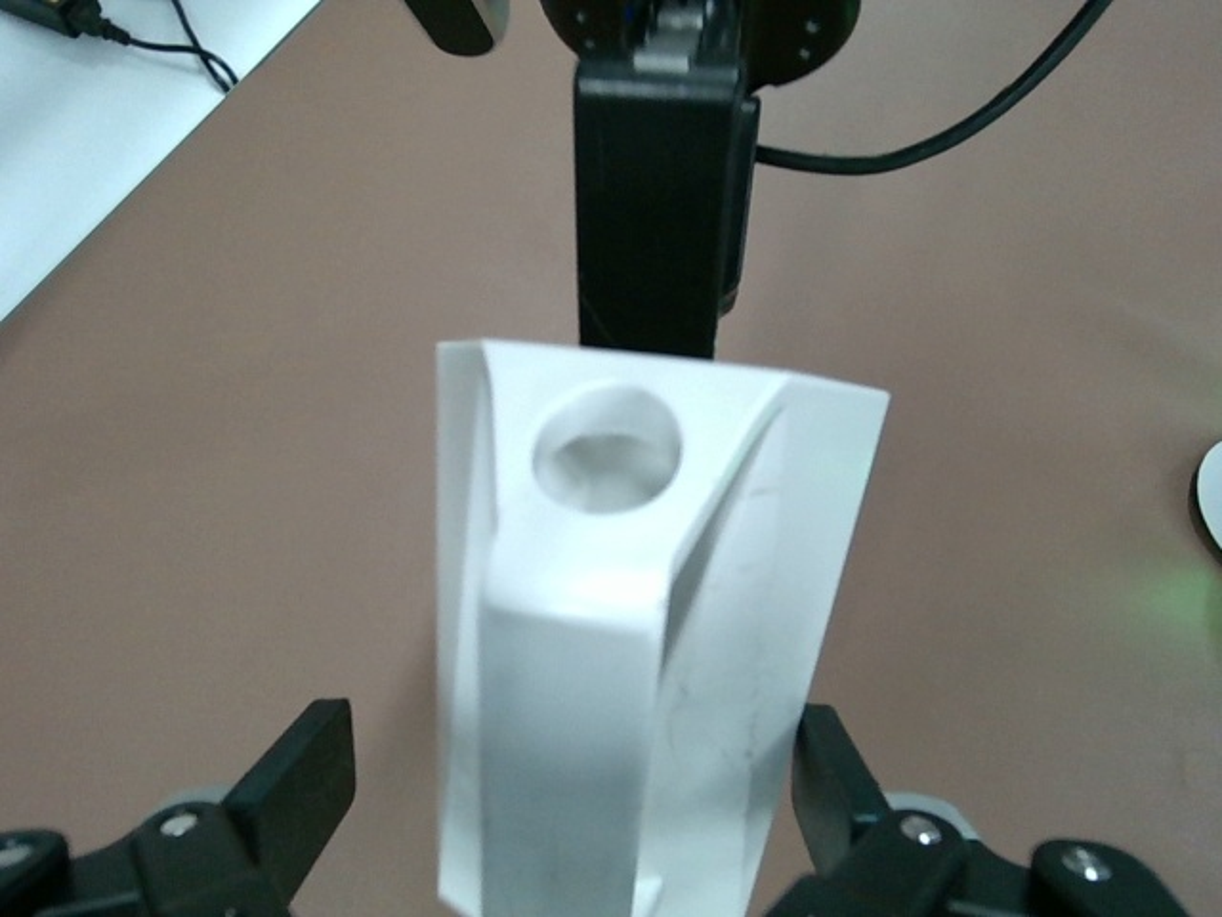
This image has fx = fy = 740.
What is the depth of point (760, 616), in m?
0.131
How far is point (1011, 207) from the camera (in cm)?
73.8
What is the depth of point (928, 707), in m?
0.552
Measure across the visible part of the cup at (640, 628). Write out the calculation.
Real size ≈ 6.9 cm
Endpoints: (438, 628), (825, 628)
Apparent size = 825 − 438 = 387 px
